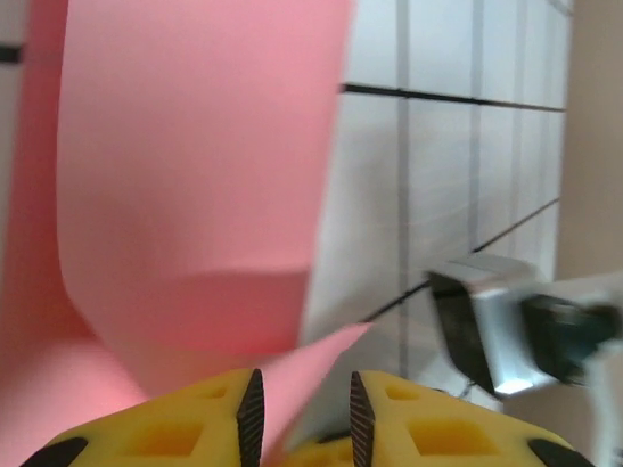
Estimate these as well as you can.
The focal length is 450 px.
(1) Give me the depth of the spot at pixel (224, 3). [inches] Answer in a sentence.
Solution: The spot at pixel (224, 3) appears at a camera distance of 4.9 inches.
(2) Give me the depth of the spot at pixel (254, 463). [inches] Answer in a sentence.
Solution: The spot at pixel (254, 463) appears at a camera distance of 3.4 inches.
(3) Give me the depth of the spot at pixel (221, 220). [inches] Answer in a sentence.
Solution: The spot at pixel (221, 220) appears at a camera distance of 5.2 inches.
(4) Give me the depth of the spot at pixel (256, 303). [inches] Answer in a sentence.
Solution: The spot at pixel (256, 303) appears at a camera distance of 5.8 inches.
(5) Give me the depth of the spot at pixel (461, 52). [inches] Answer in a sentence.
Solution: The spot at pixel (461, 52) appears at a camera distance of 10.3 inches.
(6) Give me the depth of the spot at pixel (140, 162). [inches] Answer in a sentence.
Solution: The spot at pixel (140, 162) appears at a camera distance of 4.3 inches.
(7) Report the point-to-point distance between the spot at pixel (221, 220) and the spot at pixel (256, 303). [inches] Answer in a sentence.
Solution: In the real scene, the spot at pixel (221, 220) and the spot at pixel (256, 303) are separated by 1.2 inches, point to point.
